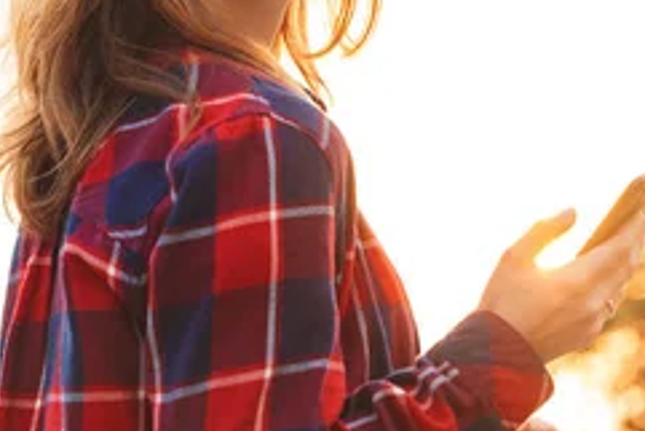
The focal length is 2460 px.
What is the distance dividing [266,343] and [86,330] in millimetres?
176

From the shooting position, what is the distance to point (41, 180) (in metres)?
2.09

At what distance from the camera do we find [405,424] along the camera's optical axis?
1.87 m

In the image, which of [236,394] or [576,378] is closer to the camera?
[236,394]

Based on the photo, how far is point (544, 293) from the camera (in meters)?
1.95

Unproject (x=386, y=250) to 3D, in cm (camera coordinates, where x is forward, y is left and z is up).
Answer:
(202, -5, -3)

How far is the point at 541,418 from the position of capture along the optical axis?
2.21 meters

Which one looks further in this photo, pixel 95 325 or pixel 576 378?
pixel 576 378

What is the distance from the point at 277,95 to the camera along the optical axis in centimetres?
191

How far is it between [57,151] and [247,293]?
1.02ft

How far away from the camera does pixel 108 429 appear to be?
6.20 feet

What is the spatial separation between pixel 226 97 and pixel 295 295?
0.18 m

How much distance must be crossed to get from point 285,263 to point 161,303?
0.10 m

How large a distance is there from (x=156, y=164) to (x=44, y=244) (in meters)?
0.18

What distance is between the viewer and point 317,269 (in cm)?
183

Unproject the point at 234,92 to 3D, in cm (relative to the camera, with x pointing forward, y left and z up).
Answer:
(191, 7, 10)

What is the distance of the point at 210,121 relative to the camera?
6.14ft

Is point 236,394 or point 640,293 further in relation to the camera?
point 640,293

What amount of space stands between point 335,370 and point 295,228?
0.36 ft

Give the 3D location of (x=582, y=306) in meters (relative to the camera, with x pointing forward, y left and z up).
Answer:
(1.96, -0.21, -0.07)

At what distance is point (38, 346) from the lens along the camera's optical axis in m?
2.04
